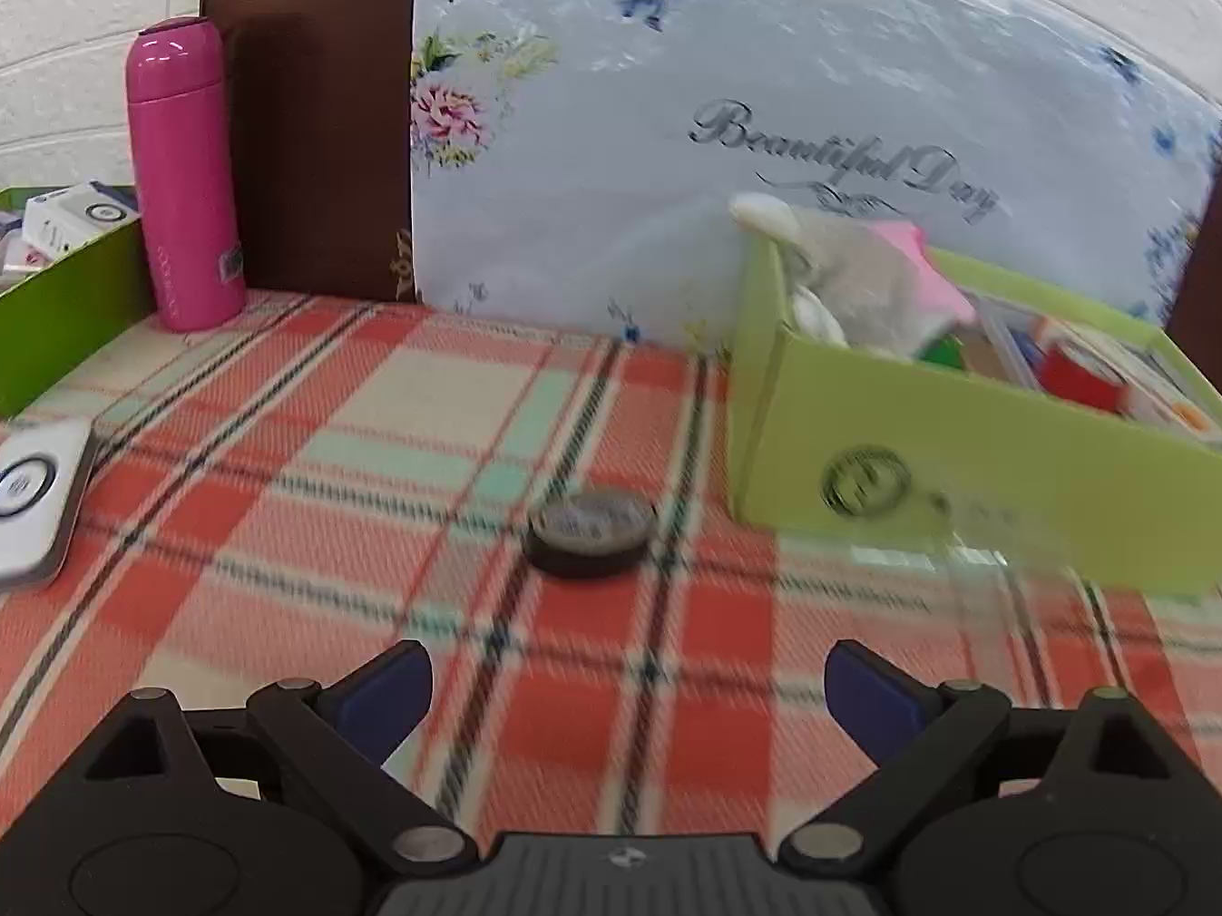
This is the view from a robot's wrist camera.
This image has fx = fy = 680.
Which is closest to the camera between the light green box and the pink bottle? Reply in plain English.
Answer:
The light green box is nearer.
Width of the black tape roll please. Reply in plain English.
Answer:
That'd be about 4.6 cm.
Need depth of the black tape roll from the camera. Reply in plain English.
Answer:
23.1 cm, roughly.
